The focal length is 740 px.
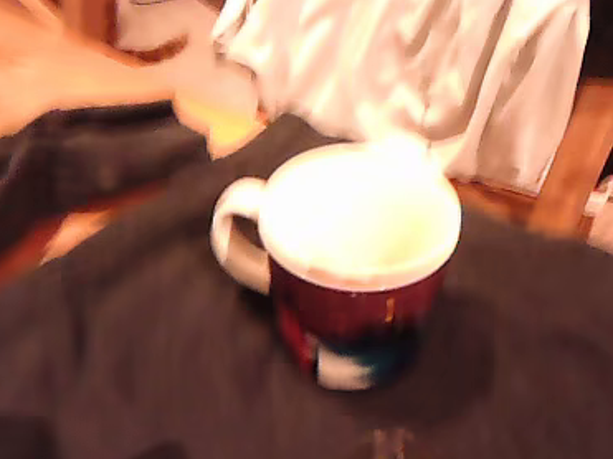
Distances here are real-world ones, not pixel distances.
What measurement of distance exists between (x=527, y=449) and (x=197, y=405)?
0.470 feet

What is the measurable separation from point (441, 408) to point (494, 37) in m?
0.29

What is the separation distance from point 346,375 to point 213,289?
8.7 cm

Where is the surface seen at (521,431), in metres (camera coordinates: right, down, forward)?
(0.093, 0.087, 0.312)

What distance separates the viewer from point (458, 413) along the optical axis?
0.32 m

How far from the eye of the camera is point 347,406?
32.2 centimetres

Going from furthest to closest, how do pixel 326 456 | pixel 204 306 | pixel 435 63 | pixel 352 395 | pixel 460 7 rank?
pixel 435 63, pixel 460 7, pixel 204 306, pixel 352 395, pixel 326 456

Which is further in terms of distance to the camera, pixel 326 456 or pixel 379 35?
pixel 379 35

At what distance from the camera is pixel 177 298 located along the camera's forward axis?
37.0cm

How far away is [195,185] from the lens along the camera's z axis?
0.42 metres

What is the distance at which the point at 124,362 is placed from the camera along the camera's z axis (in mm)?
340

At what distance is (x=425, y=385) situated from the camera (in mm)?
330

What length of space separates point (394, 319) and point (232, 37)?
0.41 m

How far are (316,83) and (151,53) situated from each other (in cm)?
146.0

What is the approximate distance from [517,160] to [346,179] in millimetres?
253

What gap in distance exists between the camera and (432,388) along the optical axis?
32.8 centimetres

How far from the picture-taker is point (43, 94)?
510 mm

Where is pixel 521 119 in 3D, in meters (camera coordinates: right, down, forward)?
(0.150, -0.077, 0.520)

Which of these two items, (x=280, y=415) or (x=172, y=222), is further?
(x=172, y=222)

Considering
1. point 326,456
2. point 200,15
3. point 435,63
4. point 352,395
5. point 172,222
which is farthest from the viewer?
point 200,15

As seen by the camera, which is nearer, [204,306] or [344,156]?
[344,156]

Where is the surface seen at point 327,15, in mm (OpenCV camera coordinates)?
(18, -170, 613)

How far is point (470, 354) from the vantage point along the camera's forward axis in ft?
1.12
